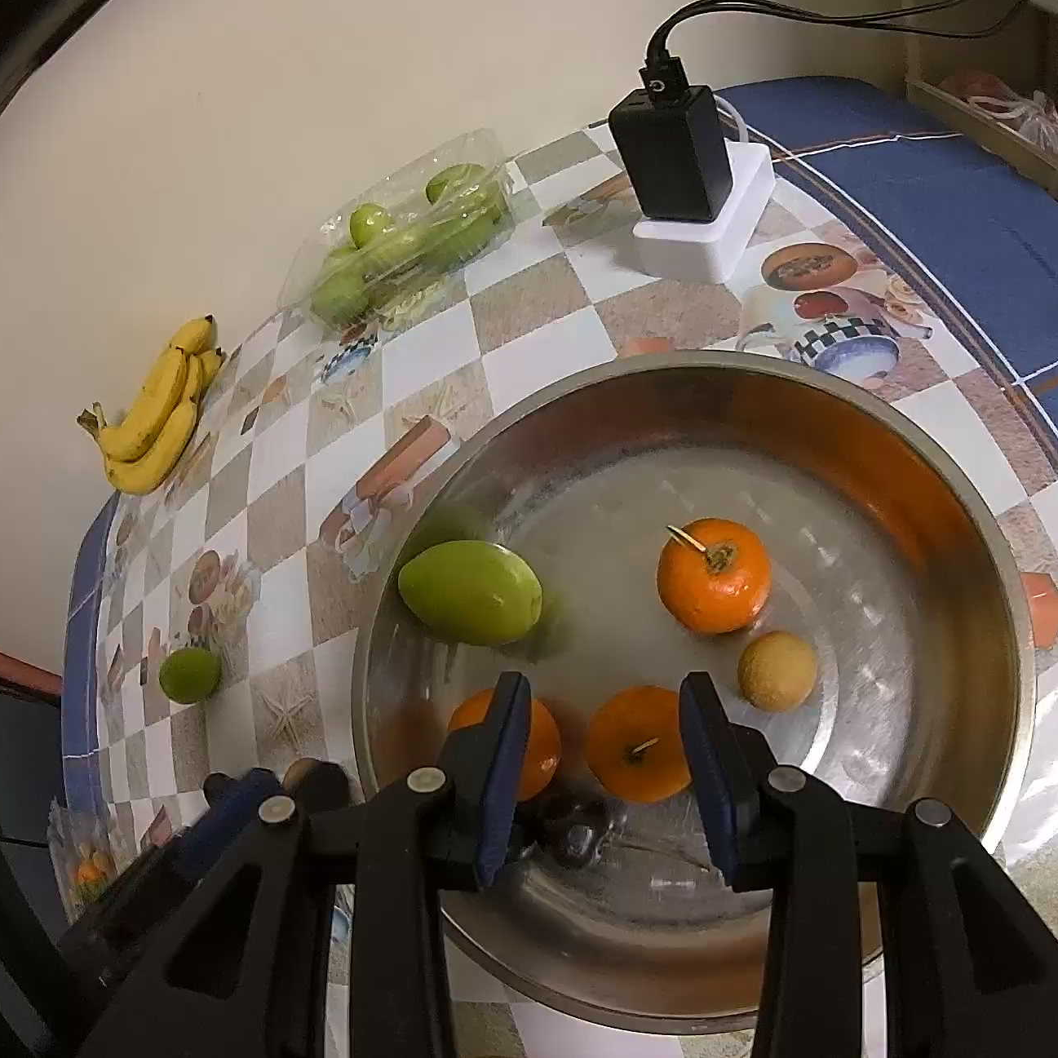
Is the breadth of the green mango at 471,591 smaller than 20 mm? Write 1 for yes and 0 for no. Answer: 0
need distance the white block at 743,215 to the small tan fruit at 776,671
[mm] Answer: About 225 mm apart.
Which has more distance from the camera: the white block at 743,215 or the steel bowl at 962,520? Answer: Looks like the white block.
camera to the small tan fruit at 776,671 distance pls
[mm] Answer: Its depth is about 141 mm.
